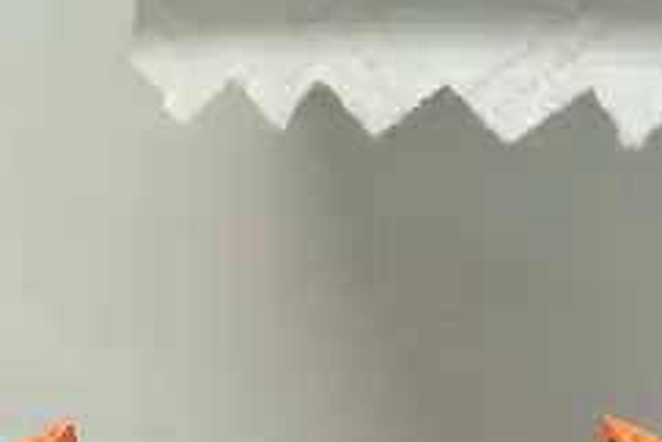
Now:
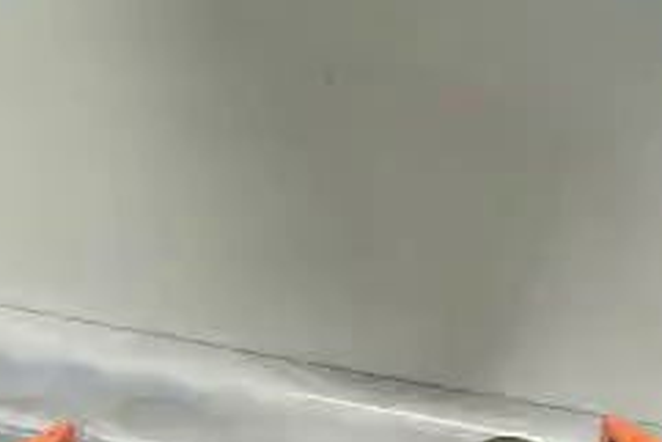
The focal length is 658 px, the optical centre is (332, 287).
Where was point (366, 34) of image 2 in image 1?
[476, 281]
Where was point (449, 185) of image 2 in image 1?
[539, 400]
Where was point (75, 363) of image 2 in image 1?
out of view
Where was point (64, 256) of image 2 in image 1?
out of view
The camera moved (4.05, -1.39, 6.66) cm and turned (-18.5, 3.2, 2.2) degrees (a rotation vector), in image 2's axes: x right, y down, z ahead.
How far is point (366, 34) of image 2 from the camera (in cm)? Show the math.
In image 1: (476, 281)
Lens distortion: small
With the camera's turn undone = (476, 281) rotated by (18.5, -3.2, -2.2) degrees = (440, 56)
Parallax in x = 440 − 366 = 74 px
Pixels from centre = 440 − 332 = 108 px
Depth = (focal length × move right − pixels from centre × move ahead) / parallax = (658 × 4.05 − 108 × 6.66) / 74 = (2664.9 − 719.28) / 74 = 1945.62 / 74 = 26.3 cm
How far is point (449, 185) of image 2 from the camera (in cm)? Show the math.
In image 1: (539, 400)
Lens distortion: small
With the camera's turn undone = (539, 400) rotated by (18.5, -3.2, -2.2) degrees = (499, 178)
Parallax in x = 499 − 449 = 50 px
Pixels from centre = 499 − 332 = 167 px
Depth = (focal length × move right − pixels from centre × move ahead) / parallax = (658 × 4.05 − 167 × 6.66) / 50 = (2664.9 − 1112.22) / 50 = 1552.68 / 50 = 31.1 cm
